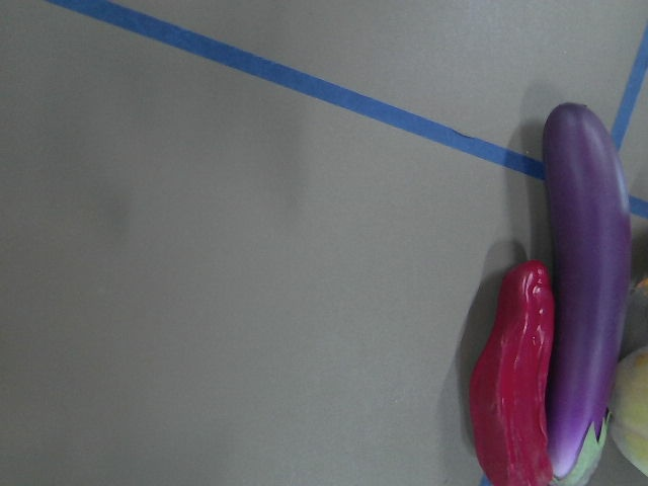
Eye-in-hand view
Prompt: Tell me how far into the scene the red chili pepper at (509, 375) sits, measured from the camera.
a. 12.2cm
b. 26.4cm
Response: b.

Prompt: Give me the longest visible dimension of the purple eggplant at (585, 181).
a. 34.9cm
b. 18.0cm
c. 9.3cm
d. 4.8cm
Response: b.

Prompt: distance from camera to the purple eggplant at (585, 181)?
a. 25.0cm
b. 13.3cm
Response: a.

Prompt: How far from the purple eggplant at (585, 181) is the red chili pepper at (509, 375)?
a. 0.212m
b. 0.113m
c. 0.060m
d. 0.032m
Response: b.

